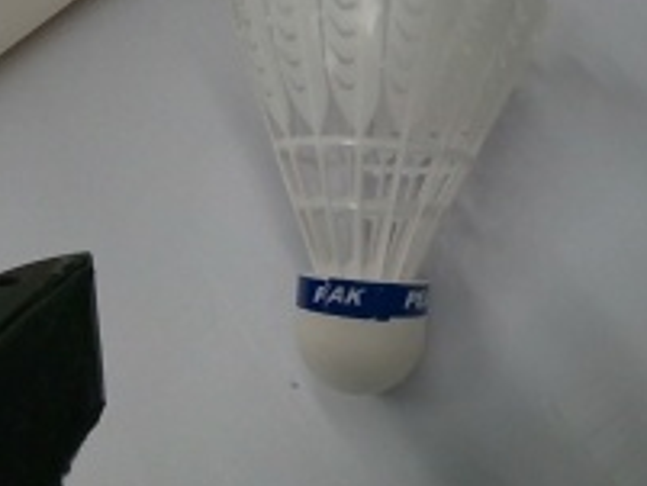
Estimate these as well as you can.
Straight-line distance, the surface at (x=201, y=352) to the white shuttlecock located at (x=381, y=159): 63 mm.
The surface at (x=201, y=352) sits 161 mm from the camera.
The surface at (x=33, y=201) is more remote from the camera than the surface at (x=642, y=323) by 52 mm.
Measured point to point, the surface at (x=201, y=291) and the surface at (x=33, y=201) are 56 mm apart.
As for the surface at (x=275, y=98) and the surface at (x=201, y=291), the farther away is the surface at (x=201, y=291).
The white shuttlecock located at (x=381, y=159) sits 134 mm from the camera.
